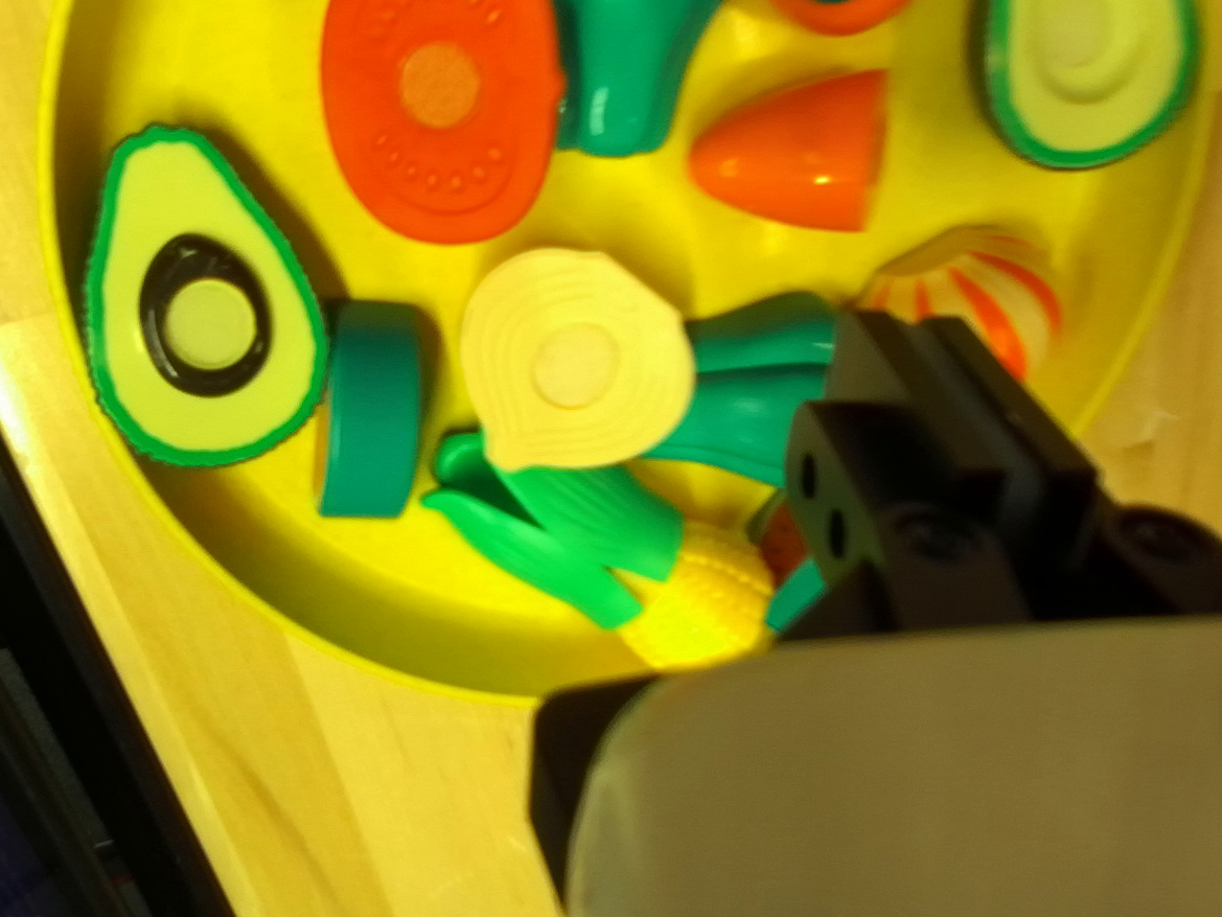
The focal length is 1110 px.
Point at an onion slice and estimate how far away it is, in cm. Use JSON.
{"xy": [574, 363], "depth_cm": 23.9}
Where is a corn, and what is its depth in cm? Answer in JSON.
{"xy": [705, 598], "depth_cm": 10.3}
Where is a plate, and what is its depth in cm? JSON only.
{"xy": [436, 667], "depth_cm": 27.4}
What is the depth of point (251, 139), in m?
0.231
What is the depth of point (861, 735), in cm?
7.1
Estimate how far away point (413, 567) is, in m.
0.280
